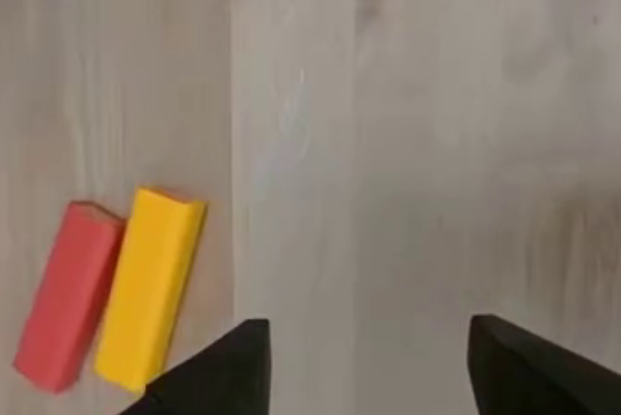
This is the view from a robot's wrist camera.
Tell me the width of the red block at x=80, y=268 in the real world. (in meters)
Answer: Looks like 0.026 m.
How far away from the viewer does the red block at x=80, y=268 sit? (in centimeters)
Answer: Looks like 22.7 cm.
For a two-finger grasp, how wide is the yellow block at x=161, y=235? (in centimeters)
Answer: 2.4 cm or so.
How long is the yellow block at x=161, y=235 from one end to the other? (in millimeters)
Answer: Around 74 mm long.
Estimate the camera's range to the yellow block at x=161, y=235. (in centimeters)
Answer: I'd estimate 21.2 cm.
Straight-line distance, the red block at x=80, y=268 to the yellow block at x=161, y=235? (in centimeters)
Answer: Around 4.0 cm.
